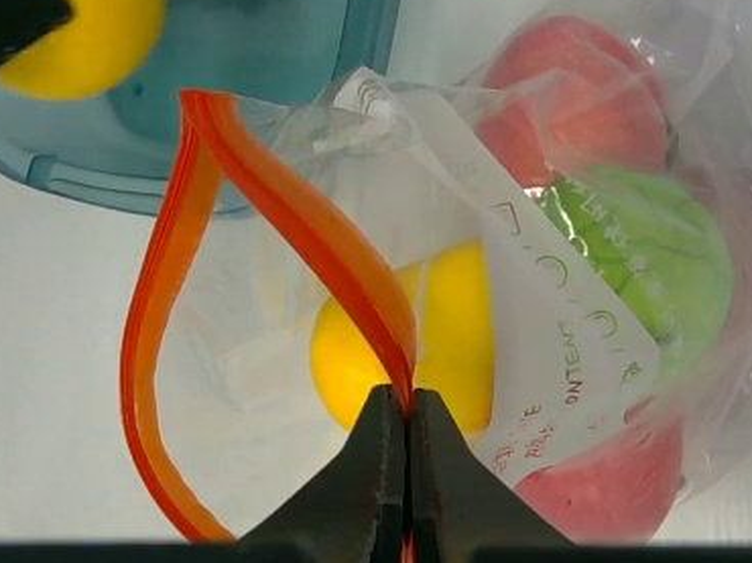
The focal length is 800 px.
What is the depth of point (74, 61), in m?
0.28
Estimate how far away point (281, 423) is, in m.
0.45
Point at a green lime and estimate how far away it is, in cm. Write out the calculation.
Position in the image: (637, 224)
Edges: (595, 169), (717, 337)
Apparent size = √((717 − 595)² + (337 − 169)²) = 208 px
Real size ≈ 7.1 cm
Distance = focal length × real size ÷ apparent size = 800 × 7.1 ÷ 208 = 27.3 cm
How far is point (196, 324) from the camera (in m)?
0.46
